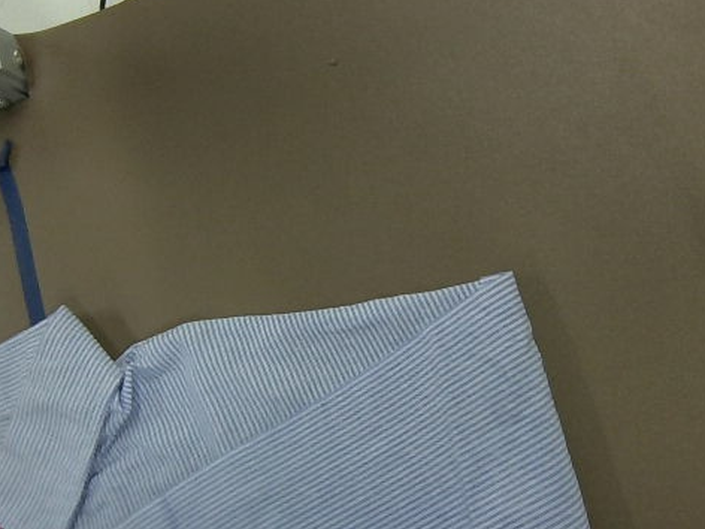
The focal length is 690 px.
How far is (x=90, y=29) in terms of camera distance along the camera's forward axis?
1.210 ft

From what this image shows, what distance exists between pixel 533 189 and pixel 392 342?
89mm

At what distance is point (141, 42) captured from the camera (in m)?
0.359

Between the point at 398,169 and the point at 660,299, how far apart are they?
4.84 inches

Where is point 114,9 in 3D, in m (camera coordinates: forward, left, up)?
(0.366, 0.123, 0.131)

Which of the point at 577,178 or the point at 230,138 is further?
the point at 230,138

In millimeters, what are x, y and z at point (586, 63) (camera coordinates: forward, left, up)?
(289, -98, 84)

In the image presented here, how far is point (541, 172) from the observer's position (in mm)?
288

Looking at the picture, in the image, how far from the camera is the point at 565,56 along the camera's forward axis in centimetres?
29.2

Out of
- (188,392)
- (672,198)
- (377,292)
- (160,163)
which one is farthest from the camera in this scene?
(160,163)

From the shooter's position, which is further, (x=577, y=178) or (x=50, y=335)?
(x=50, y=335)

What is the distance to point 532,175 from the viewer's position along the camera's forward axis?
290 millimetres

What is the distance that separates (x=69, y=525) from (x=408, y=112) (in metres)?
0.252

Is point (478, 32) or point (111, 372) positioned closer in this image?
point (478, 32)

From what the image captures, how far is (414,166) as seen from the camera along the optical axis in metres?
0.306

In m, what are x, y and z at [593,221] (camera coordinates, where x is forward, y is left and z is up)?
(0.279, -0.099, 0.017)

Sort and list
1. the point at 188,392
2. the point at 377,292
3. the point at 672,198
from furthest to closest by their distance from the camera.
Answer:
the point at 188,392 > the point at 377,292 > the point at 672,198

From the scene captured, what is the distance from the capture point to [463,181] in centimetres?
29.8

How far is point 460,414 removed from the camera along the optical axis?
0.280 m

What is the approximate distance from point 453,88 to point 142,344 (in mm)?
185

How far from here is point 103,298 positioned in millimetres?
347

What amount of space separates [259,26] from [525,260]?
17.2 centimetres

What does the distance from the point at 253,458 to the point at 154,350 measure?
0.225ft
